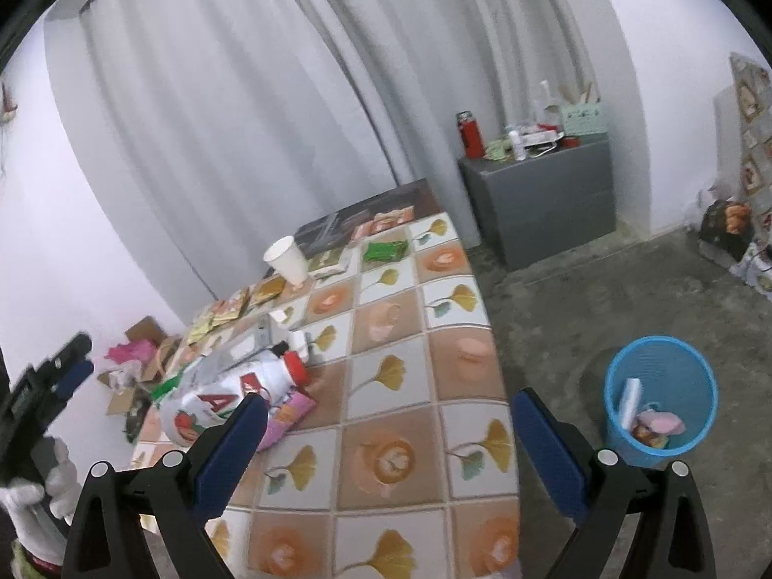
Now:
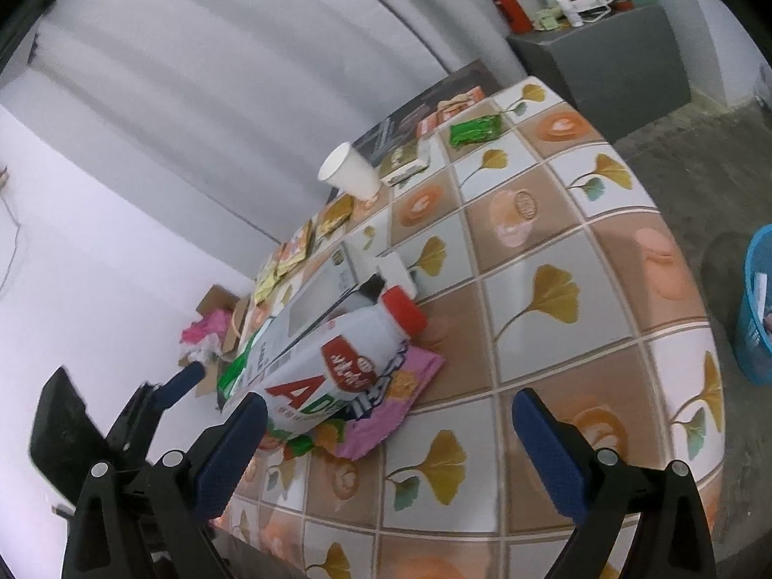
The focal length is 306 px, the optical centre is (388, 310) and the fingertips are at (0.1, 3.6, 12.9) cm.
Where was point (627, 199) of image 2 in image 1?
[464, 318]
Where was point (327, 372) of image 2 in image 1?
[240, 392]
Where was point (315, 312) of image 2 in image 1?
[238, 356]
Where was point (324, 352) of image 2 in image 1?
[241, 380]
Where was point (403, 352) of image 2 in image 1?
[290, 393]
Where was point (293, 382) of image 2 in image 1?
[217, 394]
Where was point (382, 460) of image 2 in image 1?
[264, 461]
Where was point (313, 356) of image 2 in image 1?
[233, 382]
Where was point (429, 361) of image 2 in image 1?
[306, 403]
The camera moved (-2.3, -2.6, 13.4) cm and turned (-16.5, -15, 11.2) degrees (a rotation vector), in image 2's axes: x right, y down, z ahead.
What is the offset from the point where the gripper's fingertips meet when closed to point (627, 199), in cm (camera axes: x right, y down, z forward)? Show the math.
Match in image 1: (464, 318)
Lens distortion: too large to triangulate
Depth by eye ≈ 17.3 cm
Right of the camera ≈ 18.9 cm
Down from the camera ≈ -8.8 cm
From the fingertips = (right, down, depth) − fingertips = (18.9, -8.8, 17.3) − (0.1, 3.6, 12.9) = (18.8, -12.4, 4.4) cm
Between the fingers? no
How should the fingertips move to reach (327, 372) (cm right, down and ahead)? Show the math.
Match in image 1: (240, 392)
Lens distortion: too large to triangulate
Depth by eye ≈ 21.5 cm
Right of the camera ≈ -4.4 cm
Down from the camera ≈ 4.5 cm
From the fingertips = (right, down, depth) − fingertips = (-4.4, 4.5, 21.5) − (0.1, 3.6, 12.9) = (-4.5, 0.9, 8.6) cm
Between the fingers? no
